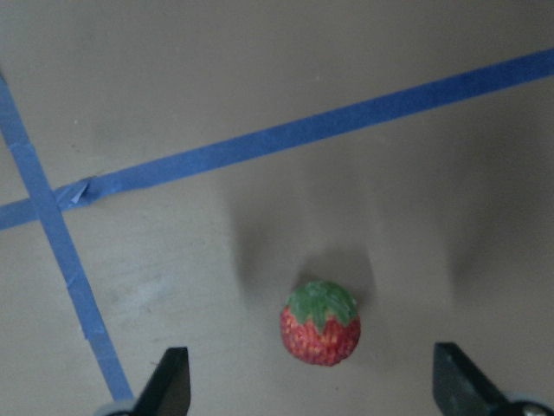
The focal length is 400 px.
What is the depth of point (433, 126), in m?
0.16
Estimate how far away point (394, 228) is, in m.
0.17
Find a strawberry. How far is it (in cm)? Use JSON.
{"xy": [320, 320], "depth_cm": 15.0}
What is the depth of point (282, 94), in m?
0.16
